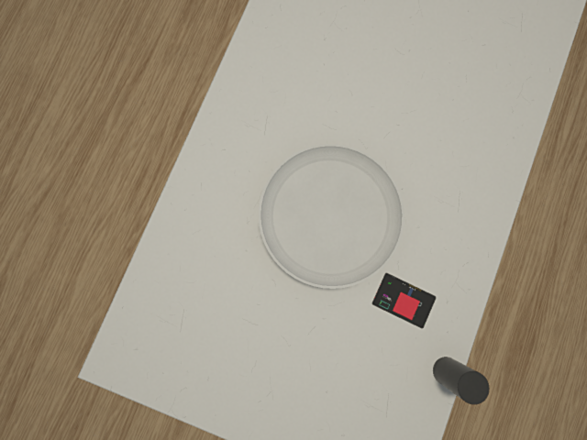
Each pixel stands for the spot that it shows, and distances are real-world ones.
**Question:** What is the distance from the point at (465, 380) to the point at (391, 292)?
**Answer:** about 0.154 meters

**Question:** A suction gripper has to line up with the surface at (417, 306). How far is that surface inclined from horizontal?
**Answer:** about 0°

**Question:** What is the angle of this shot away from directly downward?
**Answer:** about 7°

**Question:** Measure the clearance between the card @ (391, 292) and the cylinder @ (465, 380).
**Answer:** about 0.050 meters

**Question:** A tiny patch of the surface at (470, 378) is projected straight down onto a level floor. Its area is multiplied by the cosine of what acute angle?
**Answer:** about 0°

